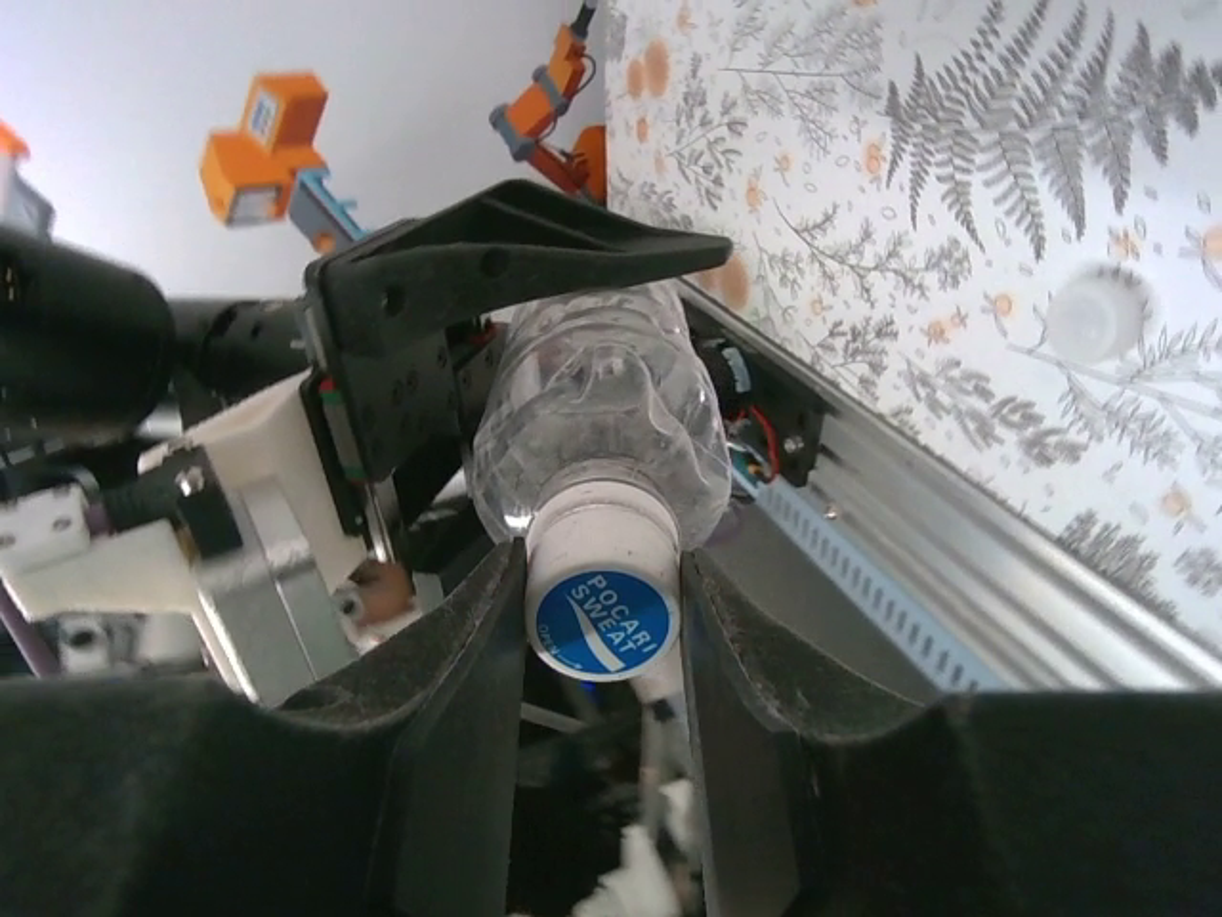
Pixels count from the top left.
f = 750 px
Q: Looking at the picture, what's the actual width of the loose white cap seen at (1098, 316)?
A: 42 millimeters.
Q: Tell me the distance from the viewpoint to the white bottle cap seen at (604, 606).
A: 136 millimeters.
